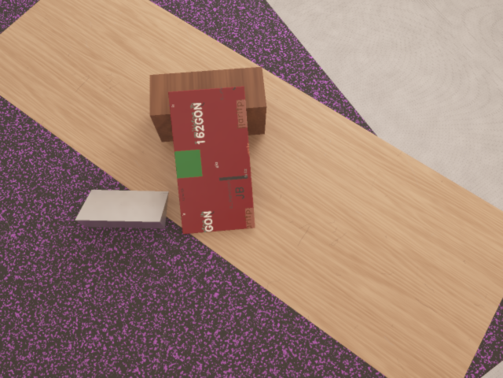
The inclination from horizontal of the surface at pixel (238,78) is 0°.
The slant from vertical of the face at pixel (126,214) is 58°.
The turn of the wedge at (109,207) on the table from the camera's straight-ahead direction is 89°.
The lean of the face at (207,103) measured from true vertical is 62°.
